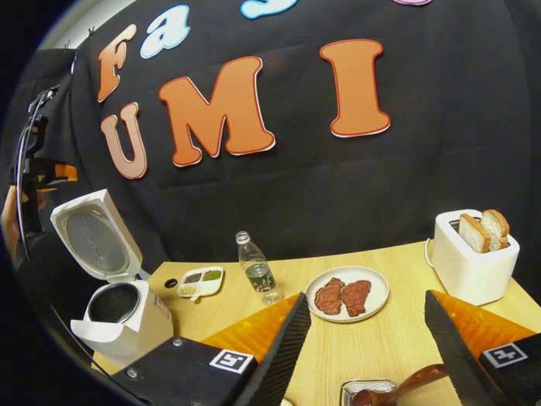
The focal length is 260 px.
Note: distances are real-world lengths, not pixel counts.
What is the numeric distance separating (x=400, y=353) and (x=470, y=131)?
0.655m

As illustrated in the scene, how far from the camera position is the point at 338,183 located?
2.163 feet

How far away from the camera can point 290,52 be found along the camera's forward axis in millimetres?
539

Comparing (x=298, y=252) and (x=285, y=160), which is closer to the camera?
(x=285, y=160)

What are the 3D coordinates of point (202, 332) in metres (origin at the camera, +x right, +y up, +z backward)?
(-0.202, -0.357, -0.535)

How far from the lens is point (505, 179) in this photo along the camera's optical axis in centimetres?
50.4

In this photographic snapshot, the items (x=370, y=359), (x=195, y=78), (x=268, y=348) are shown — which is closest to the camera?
(x=268, y=348)

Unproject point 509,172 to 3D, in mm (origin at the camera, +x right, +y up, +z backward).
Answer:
(711, 98, -490)

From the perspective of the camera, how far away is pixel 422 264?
52.7 centimetres

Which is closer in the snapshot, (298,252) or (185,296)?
(185,296)

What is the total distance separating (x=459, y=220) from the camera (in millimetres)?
406

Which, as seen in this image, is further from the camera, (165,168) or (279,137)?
(165,168)

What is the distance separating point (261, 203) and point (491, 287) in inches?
25.05

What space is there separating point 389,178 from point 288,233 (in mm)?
359

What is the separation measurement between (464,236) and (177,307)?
77.6cm

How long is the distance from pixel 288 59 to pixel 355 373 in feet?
2.596

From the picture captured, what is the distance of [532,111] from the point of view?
381 millimetres

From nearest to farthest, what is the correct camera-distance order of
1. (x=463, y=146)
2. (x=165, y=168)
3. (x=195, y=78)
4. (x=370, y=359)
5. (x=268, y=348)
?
(x=268, y=348)
(x=370, y=359)
(x=463, y=146)
(x=195, y=78)
(x=165, y=168)

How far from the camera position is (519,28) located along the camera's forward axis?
0.273 m

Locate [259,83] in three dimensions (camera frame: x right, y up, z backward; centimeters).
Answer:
(-5.3, 34.9, -59.5)

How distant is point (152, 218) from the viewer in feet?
2.952

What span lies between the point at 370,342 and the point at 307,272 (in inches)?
12.49

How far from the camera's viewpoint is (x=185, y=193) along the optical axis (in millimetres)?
811
